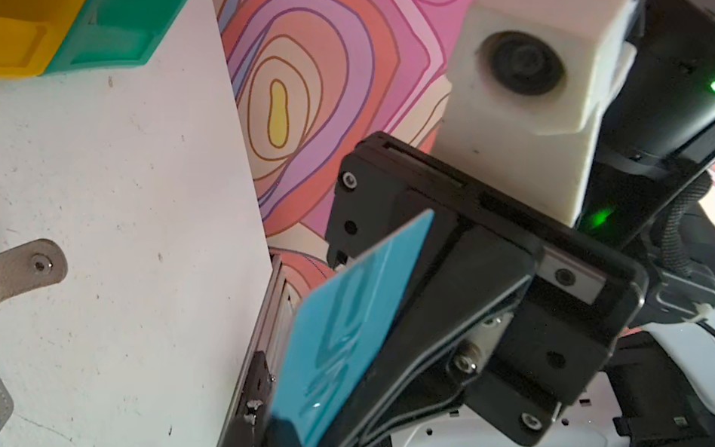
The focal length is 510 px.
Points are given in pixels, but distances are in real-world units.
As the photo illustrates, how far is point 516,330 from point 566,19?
0.105 meters

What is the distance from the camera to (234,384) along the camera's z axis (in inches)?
21.08

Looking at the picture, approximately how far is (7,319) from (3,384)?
2.8cm

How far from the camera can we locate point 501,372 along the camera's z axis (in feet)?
0.641

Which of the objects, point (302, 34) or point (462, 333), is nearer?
point (462, 333)

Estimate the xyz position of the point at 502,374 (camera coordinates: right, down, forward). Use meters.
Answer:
(0.047, 0.047, 0.195)

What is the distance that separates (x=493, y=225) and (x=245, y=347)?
468 mm

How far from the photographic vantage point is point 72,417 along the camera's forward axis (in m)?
0.270

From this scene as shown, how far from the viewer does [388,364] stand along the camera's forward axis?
0.472ft

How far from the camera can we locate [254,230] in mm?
678

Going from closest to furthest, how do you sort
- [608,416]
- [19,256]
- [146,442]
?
[19,256] → [146,442] → [608,416]

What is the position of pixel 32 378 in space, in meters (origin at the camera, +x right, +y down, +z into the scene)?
(-0.165, 0.074, 0.239)

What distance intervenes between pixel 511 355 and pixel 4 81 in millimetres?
263

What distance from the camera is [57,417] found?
0.845 feet

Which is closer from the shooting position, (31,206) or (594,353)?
(594,353)

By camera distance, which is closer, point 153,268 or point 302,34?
point 153,268

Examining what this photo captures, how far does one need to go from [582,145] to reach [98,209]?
0.915 feet

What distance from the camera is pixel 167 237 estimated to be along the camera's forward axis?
41.1cm

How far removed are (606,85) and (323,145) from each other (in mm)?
619

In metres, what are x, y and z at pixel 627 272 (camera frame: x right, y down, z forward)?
(0.079, 0.012, 0.176)

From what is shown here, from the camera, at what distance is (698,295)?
0.911 ft

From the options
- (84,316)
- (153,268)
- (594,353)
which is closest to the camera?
(594,353)

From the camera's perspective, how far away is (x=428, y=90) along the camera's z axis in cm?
71.1
